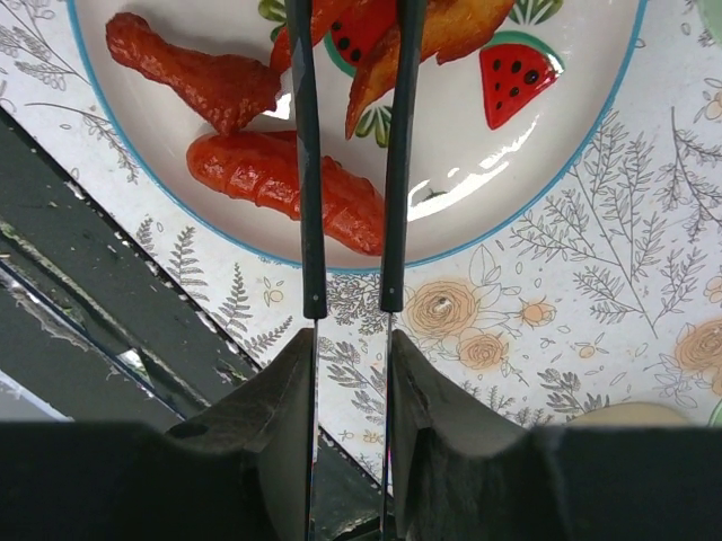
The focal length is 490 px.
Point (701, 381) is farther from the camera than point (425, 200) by 8.7 centimeters.
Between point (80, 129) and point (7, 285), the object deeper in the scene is point (7, 285).
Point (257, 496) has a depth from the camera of 6.0 centimeters.
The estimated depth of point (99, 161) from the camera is 21.7 centimeters.
